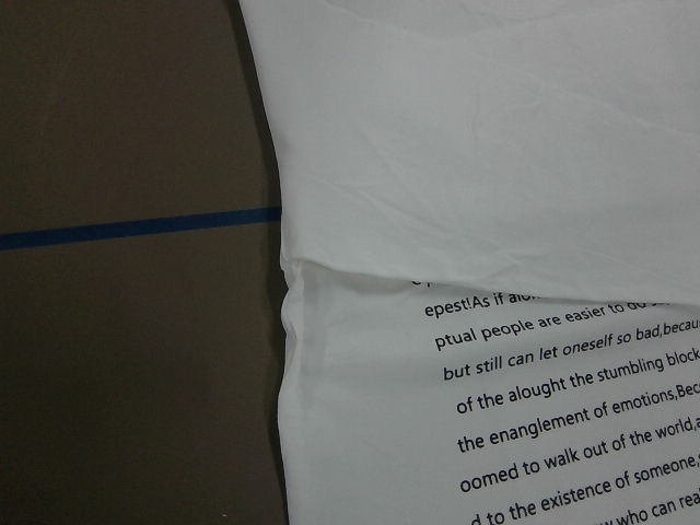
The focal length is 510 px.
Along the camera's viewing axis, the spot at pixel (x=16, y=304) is 29.1 centimeters out.
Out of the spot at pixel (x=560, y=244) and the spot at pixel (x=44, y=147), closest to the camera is the spot at pixel (x=44, y=147).
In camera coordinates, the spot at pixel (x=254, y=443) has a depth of 29.5 centimeters.
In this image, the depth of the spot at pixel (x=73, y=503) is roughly 26.9 centimeters.
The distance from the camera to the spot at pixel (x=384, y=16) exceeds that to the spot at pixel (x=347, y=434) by 9.8 centimeters.
